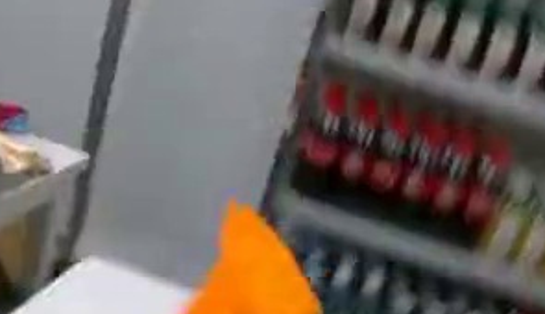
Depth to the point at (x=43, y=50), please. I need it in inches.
The point at (x=43, y=50) sits about 80.0 inches away.

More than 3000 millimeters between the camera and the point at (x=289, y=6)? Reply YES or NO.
NO

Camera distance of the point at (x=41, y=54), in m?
I'd say 2.036 meters.

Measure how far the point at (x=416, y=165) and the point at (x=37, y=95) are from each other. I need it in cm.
Approximately 133.7 centimeters.

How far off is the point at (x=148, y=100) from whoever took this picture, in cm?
The depth is 201.9 centimeters.

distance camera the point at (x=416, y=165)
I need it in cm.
Depth: 135.6 centimeters.

